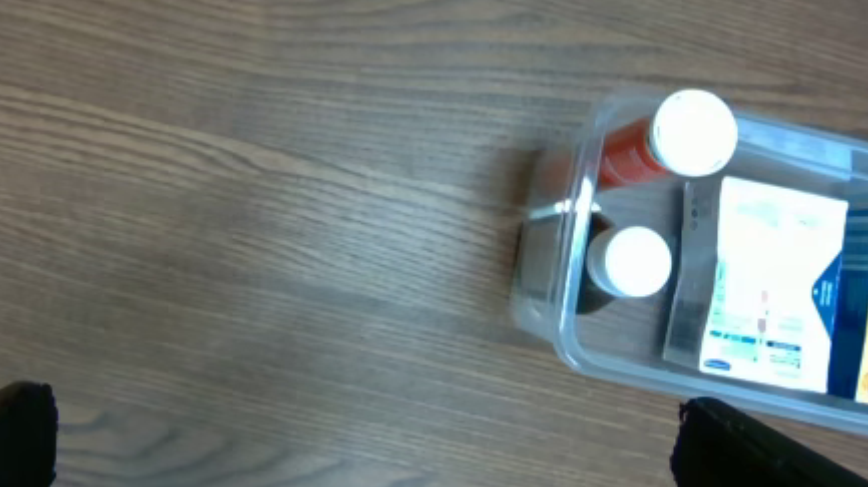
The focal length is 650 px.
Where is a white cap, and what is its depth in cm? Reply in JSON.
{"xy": [692, 129], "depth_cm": 25.4}
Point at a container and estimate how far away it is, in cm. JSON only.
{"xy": [822, 157], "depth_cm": 32.7}
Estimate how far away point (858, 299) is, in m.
0.366
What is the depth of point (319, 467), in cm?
35.9
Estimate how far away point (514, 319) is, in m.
0.381
